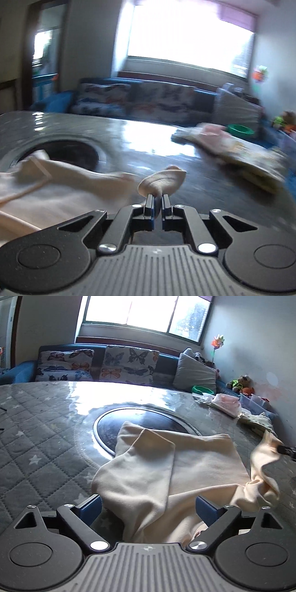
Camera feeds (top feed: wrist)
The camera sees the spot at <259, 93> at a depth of 2.03 m.
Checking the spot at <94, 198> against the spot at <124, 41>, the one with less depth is the spot at <94, 198>.
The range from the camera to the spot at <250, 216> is 0.22 m.
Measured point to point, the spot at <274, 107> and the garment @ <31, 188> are 2.41 m apart.
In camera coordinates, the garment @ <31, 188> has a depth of 0.20 m.
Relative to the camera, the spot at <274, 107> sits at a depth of 1.70 m.
